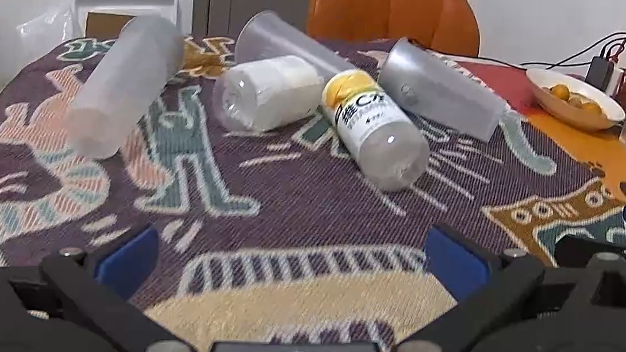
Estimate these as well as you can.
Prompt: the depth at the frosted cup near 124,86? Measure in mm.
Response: 362 mm

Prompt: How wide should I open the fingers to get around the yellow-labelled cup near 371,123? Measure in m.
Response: 0.059 m

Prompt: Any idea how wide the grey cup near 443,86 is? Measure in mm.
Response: 72 mm

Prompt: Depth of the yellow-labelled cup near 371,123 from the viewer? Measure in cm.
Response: 35.9 cm

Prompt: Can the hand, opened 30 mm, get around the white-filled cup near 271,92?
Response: No

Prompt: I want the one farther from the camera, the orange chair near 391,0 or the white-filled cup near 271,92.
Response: The orange chair

